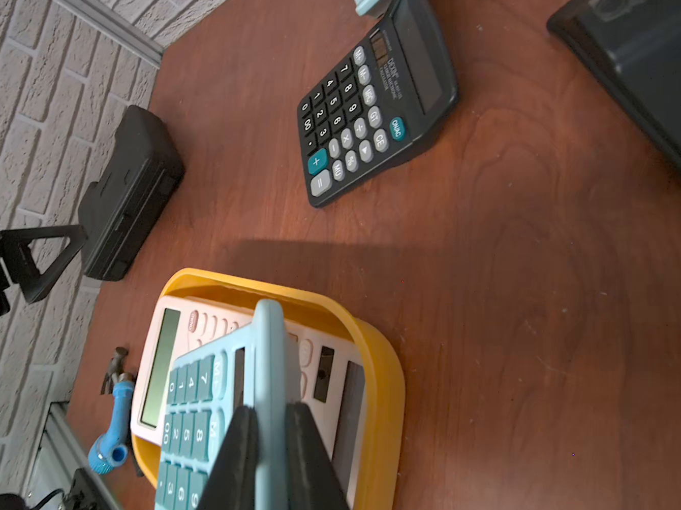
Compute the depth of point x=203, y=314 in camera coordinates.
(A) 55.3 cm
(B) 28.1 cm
(B)
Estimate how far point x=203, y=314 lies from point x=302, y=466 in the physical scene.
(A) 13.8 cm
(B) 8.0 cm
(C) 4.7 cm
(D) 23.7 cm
(D)
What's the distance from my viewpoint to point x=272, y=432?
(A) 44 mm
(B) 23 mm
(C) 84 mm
(C)
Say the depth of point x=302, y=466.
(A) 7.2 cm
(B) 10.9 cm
(A)
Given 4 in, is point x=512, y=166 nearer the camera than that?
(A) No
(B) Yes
(A)
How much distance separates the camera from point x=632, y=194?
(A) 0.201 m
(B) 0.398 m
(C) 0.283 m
(A)
